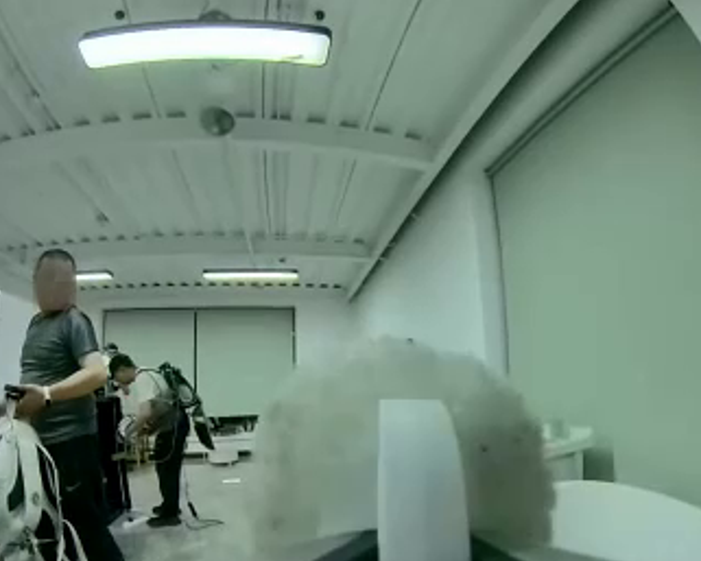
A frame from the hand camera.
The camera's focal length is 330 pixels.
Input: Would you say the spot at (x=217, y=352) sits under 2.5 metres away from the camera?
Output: No
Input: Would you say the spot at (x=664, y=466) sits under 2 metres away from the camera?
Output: Yes
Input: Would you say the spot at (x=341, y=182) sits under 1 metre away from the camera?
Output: No
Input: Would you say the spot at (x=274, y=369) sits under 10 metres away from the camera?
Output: Yes
